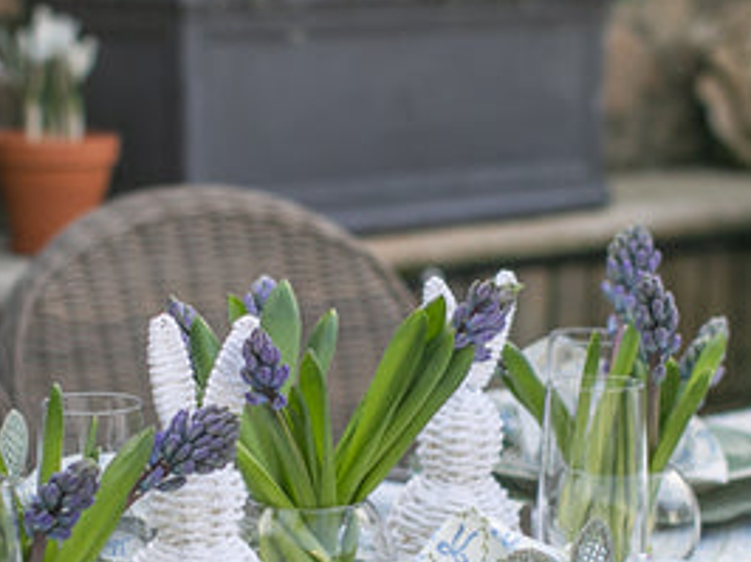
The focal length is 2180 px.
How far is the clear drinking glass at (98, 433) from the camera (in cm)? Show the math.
Edges: (62, 426), (146, 426)
True size ≈ 5.1 cm
Apparent size = 146 - 62 = 84 px
Depth = focal length × true size / apparent size = 2180 × 5.1 / 84 = 132.4 cm
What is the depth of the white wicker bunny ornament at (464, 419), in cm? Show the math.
Edges: (502, 270), (502, 525)
True size ≈ 17.3 cm
Apparent size = 525 - 270 = 255 px
Depth = focal length × true size / apparent size = 2180 × 17.3 / 255 = 147.9 cm
